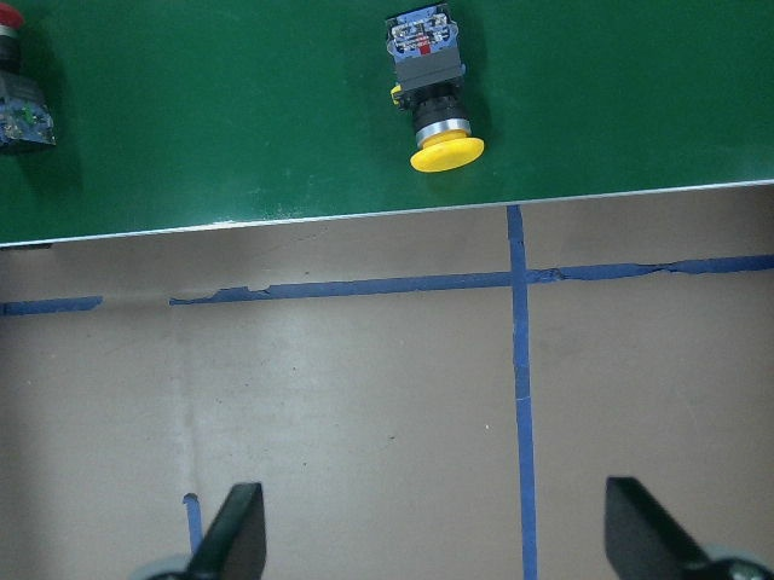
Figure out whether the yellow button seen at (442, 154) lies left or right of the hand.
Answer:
right
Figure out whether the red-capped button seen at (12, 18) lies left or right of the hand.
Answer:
left
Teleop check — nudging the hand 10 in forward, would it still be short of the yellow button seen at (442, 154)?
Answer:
no
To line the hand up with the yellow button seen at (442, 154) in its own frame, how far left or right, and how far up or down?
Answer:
0.5 in to the right, 4.5 in up
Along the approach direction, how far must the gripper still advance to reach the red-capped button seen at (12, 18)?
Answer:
approximately 6.6 in
